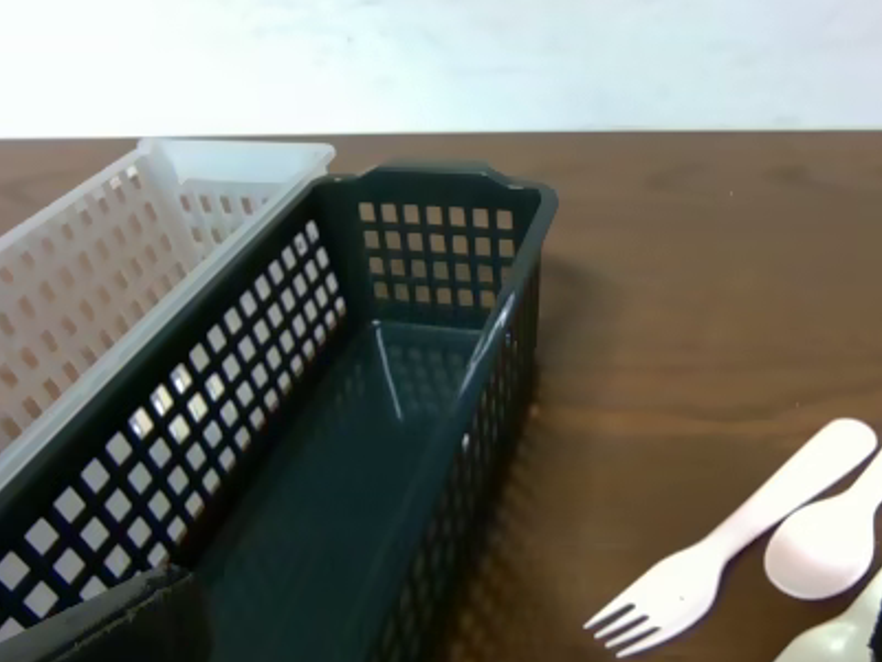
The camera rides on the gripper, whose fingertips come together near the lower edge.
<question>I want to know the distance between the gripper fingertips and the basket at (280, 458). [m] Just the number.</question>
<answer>0.254</answer>
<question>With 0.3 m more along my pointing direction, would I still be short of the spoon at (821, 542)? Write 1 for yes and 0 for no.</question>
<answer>0</answer>
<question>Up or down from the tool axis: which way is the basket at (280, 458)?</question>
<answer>down</answer>
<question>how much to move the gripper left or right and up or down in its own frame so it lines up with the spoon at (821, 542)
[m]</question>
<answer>right: 0.109 and down: 0.101</answer>
